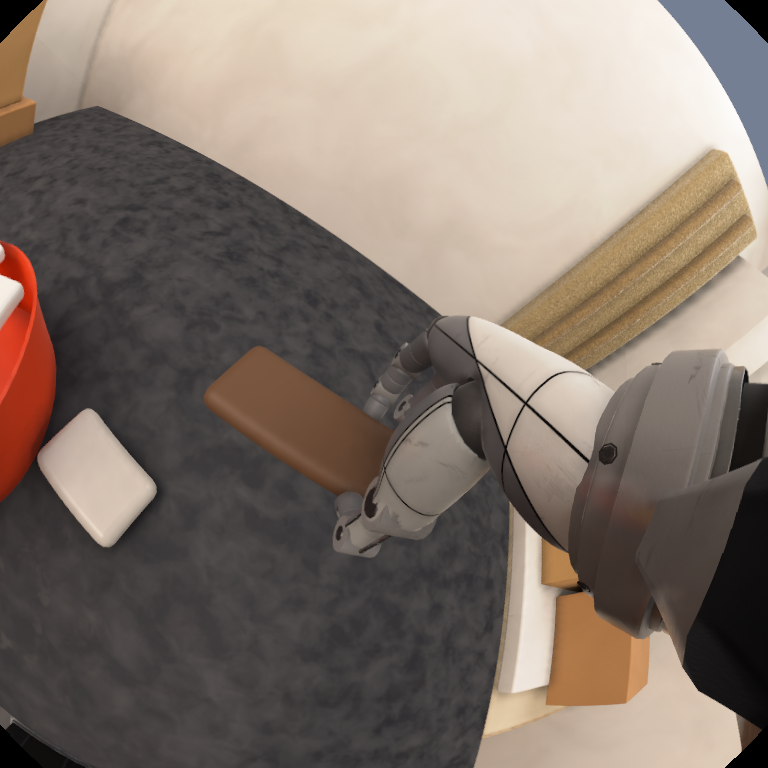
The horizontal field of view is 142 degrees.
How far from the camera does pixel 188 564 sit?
0.975 ft

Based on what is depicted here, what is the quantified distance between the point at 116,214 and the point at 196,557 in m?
0.738

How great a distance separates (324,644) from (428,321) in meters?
0.886

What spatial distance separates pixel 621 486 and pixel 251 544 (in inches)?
17.61

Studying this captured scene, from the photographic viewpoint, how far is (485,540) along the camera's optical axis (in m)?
0.626

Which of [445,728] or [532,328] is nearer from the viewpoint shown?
[445,728]

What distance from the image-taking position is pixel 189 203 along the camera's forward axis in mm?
603

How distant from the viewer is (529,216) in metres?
0.946

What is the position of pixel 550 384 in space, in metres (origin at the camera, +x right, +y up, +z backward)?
(0.039, 0.000, -0.065)

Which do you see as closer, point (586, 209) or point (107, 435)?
point (107, 435)

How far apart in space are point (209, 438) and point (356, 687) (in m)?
0.451

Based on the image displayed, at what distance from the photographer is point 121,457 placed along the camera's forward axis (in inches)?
11.17

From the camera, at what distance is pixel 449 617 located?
0.467m

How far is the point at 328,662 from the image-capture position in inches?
12.51

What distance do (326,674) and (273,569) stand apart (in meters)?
0.187

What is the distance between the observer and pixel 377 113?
0.795 metres

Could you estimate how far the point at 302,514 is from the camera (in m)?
0.435

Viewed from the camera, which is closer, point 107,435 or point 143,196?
point 107,435

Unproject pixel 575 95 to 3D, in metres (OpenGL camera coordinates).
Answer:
(0.647, 0.975, -0.567)

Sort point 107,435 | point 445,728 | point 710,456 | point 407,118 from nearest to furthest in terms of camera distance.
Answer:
point 710,456
point 107,435
point 445,728
point 407,118

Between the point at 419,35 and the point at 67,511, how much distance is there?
1.459 m

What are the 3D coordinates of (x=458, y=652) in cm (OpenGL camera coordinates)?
(14.5, -52.2, -42.9)

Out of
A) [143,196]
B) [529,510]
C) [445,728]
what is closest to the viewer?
[529,510]
